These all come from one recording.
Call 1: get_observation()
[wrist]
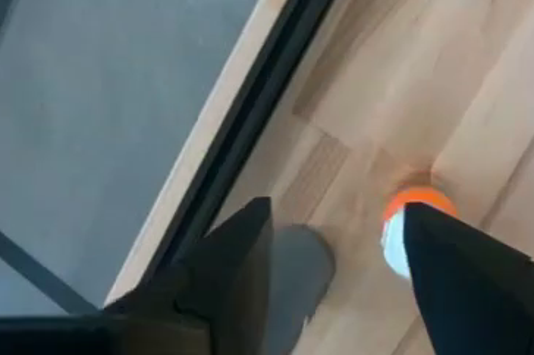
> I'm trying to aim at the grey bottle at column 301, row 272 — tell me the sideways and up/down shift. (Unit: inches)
Left 0.3 in; down 3.6 in.
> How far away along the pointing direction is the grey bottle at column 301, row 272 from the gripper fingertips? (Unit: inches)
~4.2 in.
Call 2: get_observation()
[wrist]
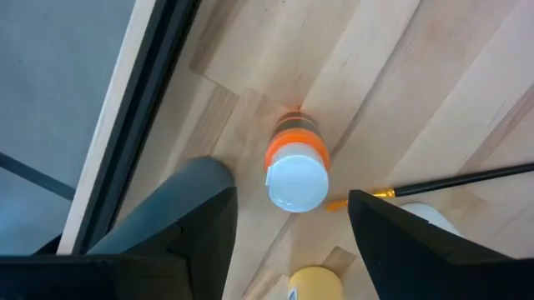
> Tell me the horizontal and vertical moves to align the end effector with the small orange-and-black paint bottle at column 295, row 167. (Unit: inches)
Right 0.0 in; up 0.4 in.
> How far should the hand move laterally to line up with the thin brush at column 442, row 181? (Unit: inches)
Right 4.9 in.
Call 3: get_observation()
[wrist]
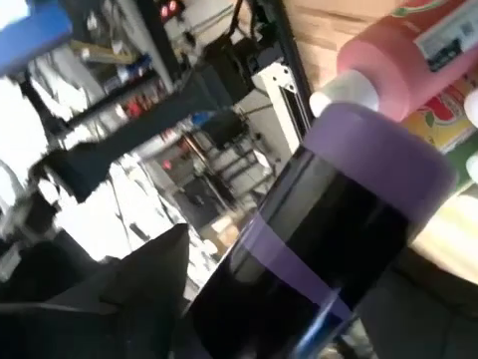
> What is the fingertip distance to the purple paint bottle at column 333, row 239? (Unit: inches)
~1.5 in.
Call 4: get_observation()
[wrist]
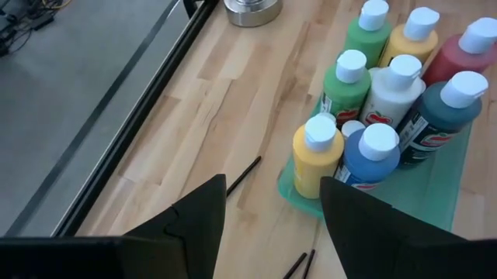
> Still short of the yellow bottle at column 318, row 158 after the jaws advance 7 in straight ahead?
No.
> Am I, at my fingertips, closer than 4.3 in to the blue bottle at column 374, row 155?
No.
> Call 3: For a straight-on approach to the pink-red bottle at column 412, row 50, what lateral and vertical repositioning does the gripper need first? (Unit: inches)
Right 2.8 in; up 2.4 in.
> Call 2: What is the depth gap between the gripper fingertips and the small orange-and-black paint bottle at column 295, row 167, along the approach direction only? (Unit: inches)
~0.3 in.
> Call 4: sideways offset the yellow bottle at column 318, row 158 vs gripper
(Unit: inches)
Right 2.1 in.
